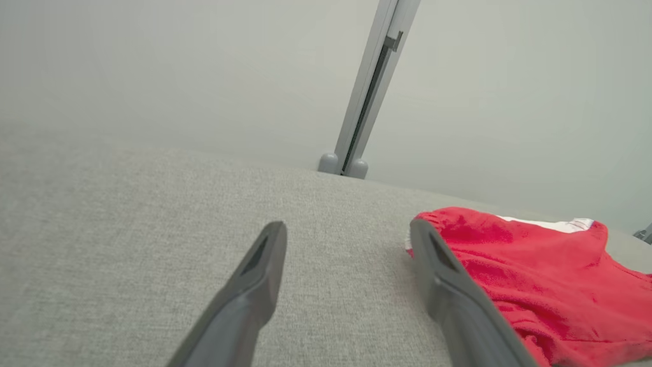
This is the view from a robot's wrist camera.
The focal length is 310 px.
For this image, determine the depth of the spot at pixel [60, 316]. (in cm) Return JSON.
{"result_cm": 15}
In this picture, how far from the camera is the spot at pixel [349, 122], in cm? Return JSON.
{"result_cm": 68}
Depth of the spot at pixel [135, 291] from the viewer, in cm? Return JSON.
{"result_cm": 17}
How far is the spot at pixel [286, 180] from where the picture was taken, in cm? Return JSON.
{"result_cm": 33}
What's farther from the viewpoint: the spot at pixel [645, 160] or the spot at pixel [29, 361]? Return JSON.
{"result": "spot at pixel [645, 160]"}
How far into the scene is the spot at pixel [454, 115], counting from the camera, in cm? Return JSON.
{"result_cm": 68}
